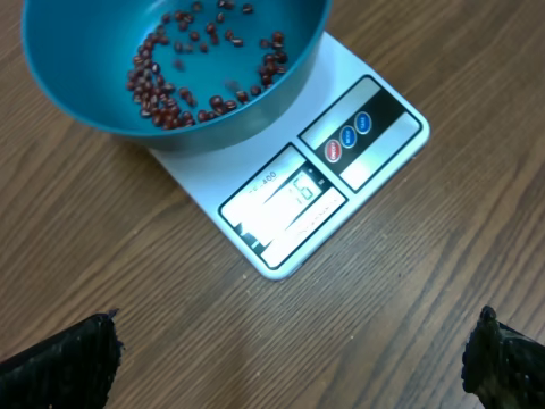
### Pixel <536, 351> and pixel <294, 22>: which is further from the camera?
Of pixel <536, 351> and pixel <294, 22>, the one farther from the camera is pixel <294, 22>.

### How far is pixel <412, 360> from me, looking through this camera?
Pixel <412, 360> appears at a camera distance of 22.0 centimeters.

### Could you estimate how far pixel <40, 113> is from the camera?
Pixel <40, 113> has a depth from the camera of 31.7 centimeters.

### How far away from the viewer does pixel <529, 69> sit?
The camera sees pixel <529, 69> at a depth of 25.9 centimeters.

